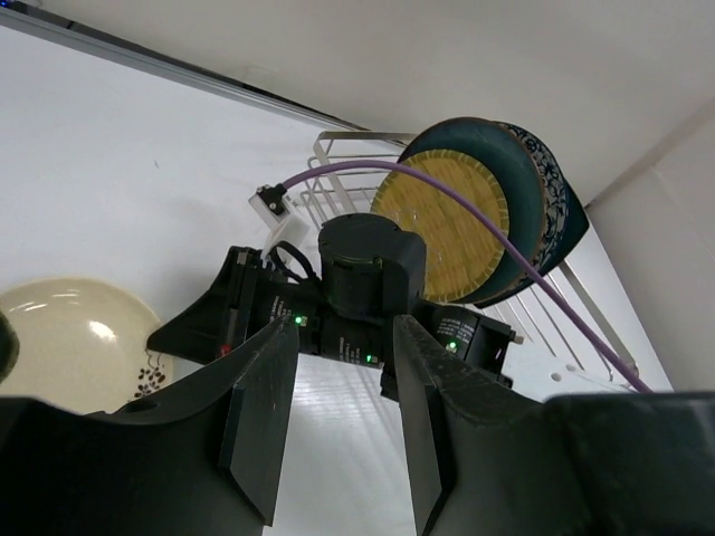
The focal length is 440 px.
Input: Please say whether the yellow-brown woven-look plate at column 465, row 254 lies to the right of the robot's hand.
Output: yes
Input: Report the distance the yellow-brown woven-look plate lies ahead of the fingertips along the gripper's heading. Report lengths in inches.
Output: 9.7
